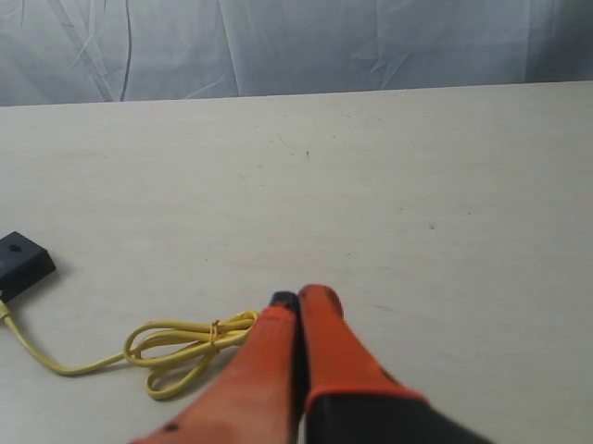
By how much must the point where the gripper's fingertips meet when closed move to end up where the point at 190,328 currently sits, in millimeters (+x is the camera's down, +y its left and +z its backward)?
(52, 73, -191)

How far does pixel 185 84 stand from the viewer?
32.91 inches

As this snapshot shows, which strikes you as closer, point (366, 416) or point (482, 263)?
point (366, 416)

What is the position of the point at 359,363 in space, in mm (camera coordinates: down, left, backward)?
(28, -11, -80)

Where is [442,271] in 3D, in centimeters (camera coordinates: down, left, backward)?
(5.4, -11.6, -36.0)

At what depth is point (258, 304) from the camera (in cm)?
35.0

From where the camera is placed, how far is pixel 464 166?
477mm

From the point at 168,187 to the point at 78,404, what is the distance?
0.832 feet

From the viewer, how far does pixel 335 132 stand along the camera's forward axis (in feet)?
1.865

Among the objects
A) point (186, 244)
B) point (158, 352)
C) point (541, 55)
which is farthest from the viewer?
point (541, 55)

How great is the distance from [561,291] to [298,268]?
0.637ft

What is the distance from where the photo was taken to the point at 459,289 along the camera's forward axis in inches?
13.53

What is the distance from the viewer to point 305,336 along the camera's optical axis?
93 mm

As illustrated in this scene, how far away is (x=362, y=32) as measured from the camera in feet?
2.369

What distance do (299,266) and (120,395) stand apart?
0.521 feet

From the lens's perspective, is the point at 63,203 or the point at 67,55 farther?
the point at 67,55

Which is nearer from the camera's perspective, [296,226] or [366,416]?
[366,416]

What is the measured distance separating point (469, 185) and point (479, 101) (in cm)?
20.2

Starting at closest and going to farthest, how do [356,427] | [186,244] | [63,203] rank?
[356,427] < [186,244] < [63,203]

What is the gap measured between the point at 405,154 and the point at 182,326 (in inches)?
12.31

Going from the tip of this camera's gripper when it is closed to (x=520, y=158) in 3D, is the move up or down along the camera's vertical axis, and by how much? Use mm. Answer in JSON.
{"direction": "up", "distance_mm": 80}

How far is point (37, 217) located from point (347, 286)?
13.22 inches

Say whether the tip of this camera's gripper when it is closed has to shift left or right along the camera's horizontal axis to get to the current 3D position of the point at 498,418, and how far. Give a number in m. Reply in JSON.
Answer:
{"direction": "right", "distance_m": 0.115}

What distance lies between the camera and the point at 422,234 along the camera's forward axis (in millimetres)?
397

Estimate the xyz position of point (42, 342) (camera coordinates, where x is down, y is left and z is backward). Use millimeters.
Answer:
(103, 187, -341)

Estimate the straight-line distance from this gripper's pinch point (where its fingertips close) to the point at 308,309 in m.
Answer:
0.021

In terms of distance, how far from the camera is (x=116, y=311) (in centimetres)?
35.9
